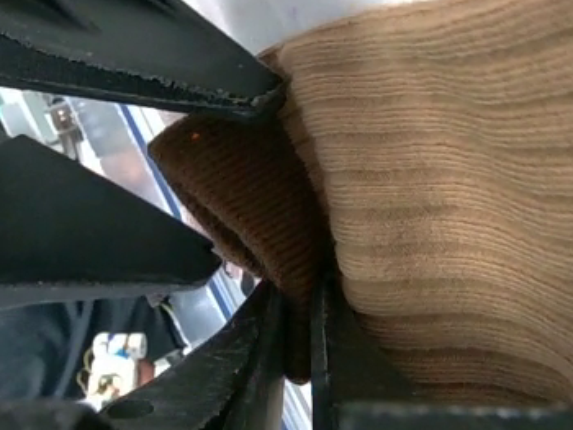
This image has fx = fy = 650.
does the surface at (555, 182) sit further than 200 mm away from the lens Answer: No.
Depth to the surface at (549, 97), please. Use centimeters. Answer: 7.4 cm.
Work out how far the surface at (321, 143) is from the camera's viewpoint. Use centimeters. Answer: 11.8 cm.
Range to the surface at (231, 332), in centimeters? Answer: 10.7 cm.
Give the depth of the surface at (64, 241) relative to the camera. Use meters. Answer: 0.152 m.
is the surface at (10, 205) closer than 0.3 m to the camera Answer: Yes.
